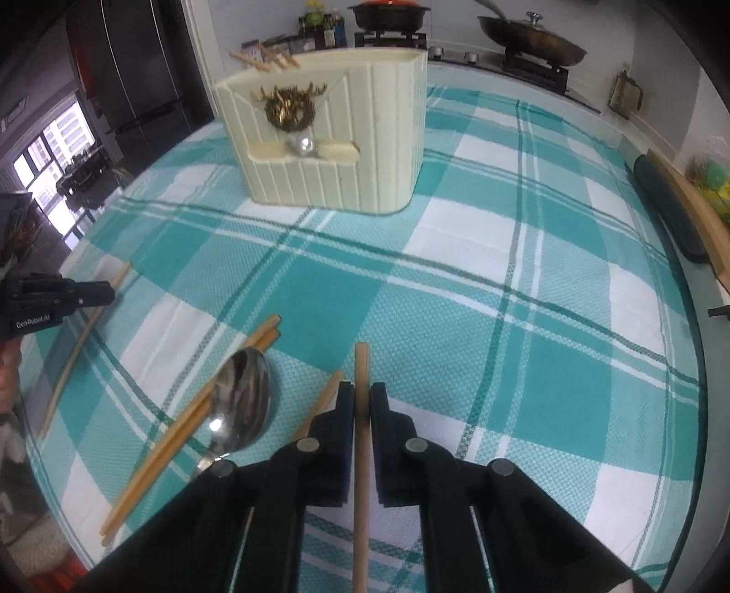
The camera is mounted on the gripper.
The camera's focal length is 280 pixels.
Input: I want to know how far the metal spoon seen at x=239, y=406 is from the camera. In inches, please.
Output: roughly 5.0 inches
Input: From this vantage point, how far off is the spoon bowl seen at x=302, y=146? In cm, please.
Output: roughly 17.4 centimetres
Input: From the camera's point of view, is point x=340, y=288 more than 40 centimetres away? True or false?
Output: false
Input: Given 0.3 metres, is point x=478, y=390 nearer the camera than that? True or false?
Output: true
